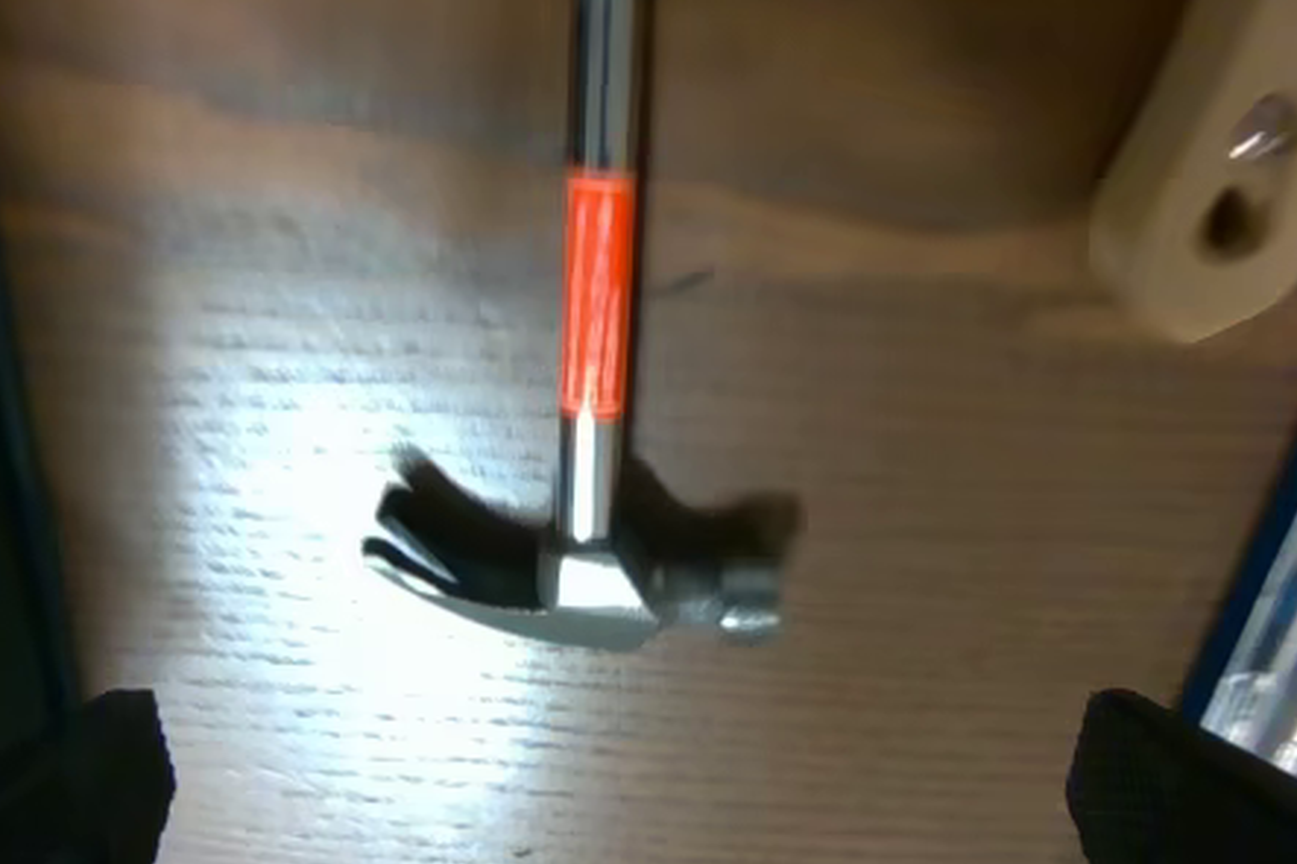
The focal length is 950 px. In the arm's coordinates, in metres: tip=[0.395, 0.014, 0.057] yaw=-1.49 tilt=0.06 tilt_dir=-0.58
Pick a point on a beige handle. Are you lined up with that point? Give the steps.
Beige handle: pixel (1222, 188)
Going straight down, the gripper lands at: (599, 510)
Error right in the image ≈ 0.082 m
Error up in the image ≈ 0.050 m
Image right, in the arm's axes = (cos(yaw), sin(yaw)) = (cos(-1.49), sin(-1.49)) = (0.081, -0.997)
Image up, in the arm's axes = (-sin(yaw), cos(yaw)) = (0.997, 0.081)
Move = error right · image right + error up · image up = 0.082 · (0.081, -0.997) + 0.050 · (0.997, 0.081) = (0.056, -0.078) m
Target = tip + move = (0.395, 0.014) + (0.056, -0.078) = (0.451, -0.064) m
Length of the move = √(0.056² + (-0.078)²) = 0.096 m
Lined up (within 0.02 m)? 0.096 ≥ 0.02, so no
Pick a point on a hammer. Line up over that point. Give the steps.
Hammer: pixel (636, 566)
Going straight down, the gripper lands at: (599, 510)
Error right in the image ≈ 0.005 m
Error up in the image ≈ -0.011 m
Image right, in the arm's axes = (cos(yaw), sin(yaw)) = (cos(-1.49), sin(-1.49)) = (0.081, -0.997)
Image up, in the arm's axes = (-sin(yaw), cos(yaw)) = (0.997, 0.081)
Move = error right · image right + error up · image up = 0.005 · (0.081, -0.997) + (-0.011) · (0.997, 0.081) = (-0.011, -0.006) m
Target = tip + move = (0.395, 0.014) + (-0.011, -0.006) = (0.384, 0.008) m
Length of the move = √((-0.011)² + (-0.006)²) = 0.013 m
Lined up before the move (within 0.02 m)? 0.013 < 0.02, so yes
